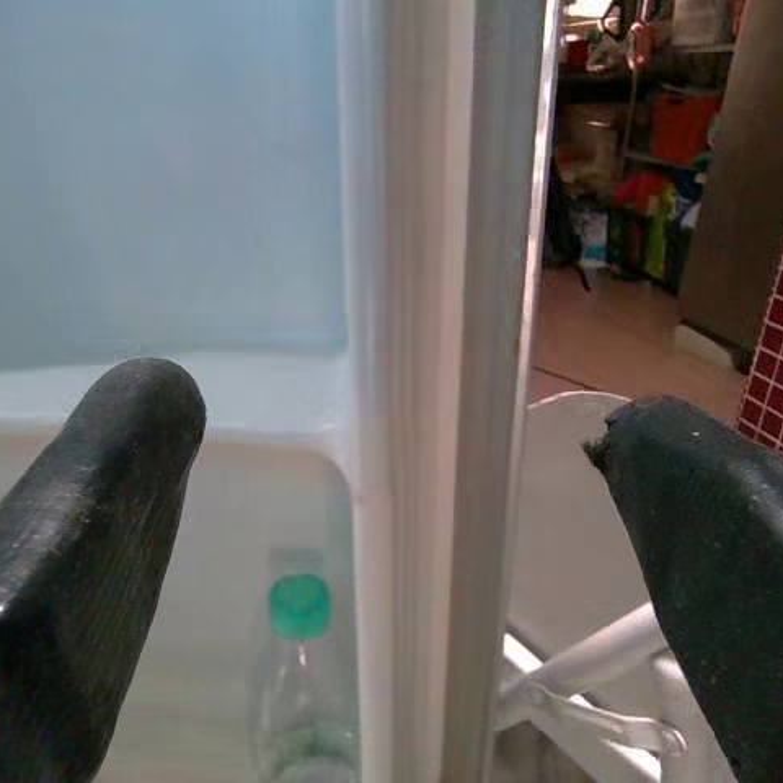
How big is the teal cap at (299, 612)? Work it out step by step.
Real span ≈ 3.0 cm
Endpoints: (299, 575), (299, 638)
Span in the image = 638 - 575 = 63 px
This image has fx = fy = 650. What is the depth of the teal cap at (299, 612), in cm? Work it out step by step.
Depth = focal length · real span / span in the image = 650 · 3.0 / 63 = 31.0 cm
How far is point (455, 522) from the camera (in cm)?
25.1
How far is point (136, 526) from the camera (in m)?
0.075
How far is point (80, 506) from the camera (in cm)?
6.5
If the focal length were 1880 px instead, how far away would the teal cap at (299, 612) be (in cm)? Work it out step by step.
Depth = focal length · real span / span in the image = 1880 · 3.0 / 63 = 89.5 cm
